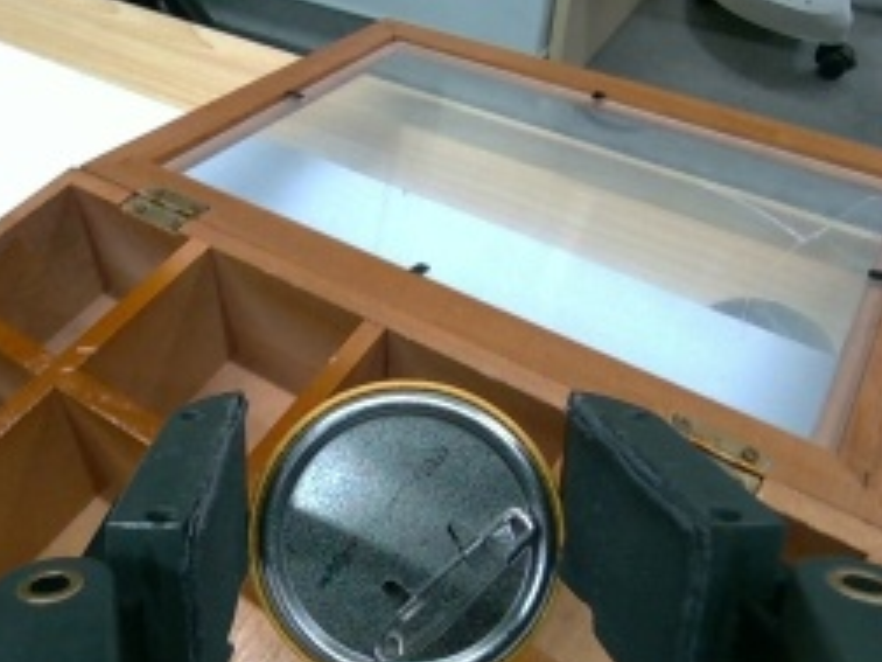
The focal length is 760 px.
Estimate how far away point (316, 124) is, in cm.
31.2
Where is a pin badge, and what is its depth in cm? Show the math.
Pixel: (404, 541)
Edges: (257, 541), (558, 541)
Apparent span = 558 - 257 = 301 px
Actual span ~ 3.7 cm
Depth = focal length * actual span / apparent span = 760 * 3.7 / 301 = 9.3 cm
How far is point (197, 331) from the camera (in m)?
0.244
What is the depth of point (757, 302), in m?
0.258
